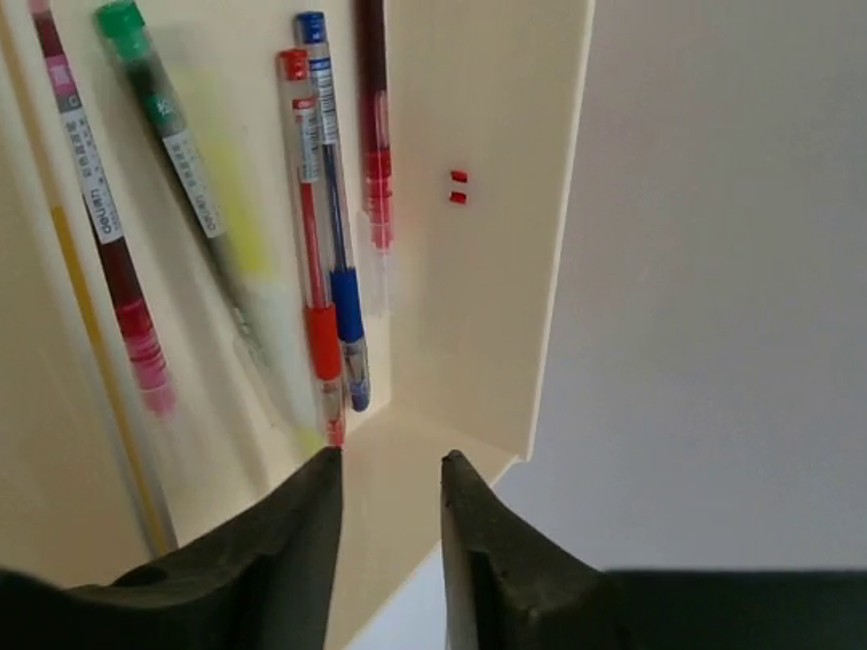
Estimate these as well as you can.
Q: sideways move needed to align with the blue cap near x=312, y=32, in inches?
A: 1.0 in left
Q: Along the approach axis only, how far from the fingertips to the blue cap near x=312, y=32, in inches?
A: ~4.6 in
